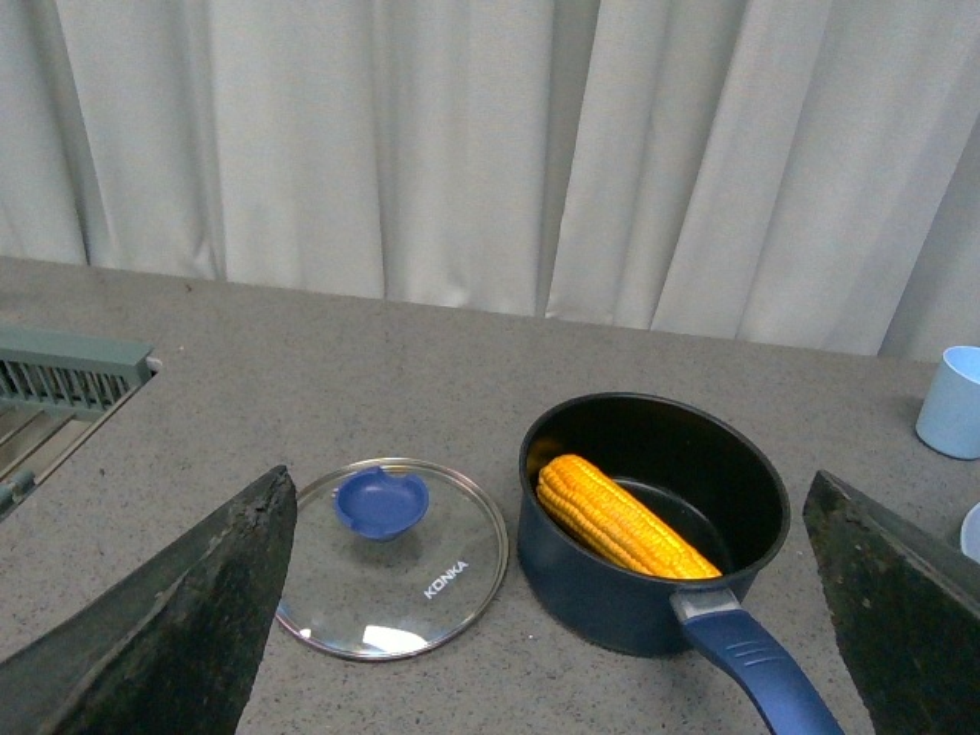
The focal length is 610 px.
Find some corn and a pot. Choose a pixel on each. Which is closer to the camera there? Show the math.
Corn: at (590, 506), depth ~ 40.5 cm
Pot: at (685, 463), depth ~ 46.2 cm
Compare the depths: 40.5 < 46.2
Closer to the camera: corn
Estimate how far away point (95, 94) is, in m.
0.651
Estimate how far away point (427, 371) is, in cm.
62.3
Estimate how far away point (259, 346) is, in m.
0.644
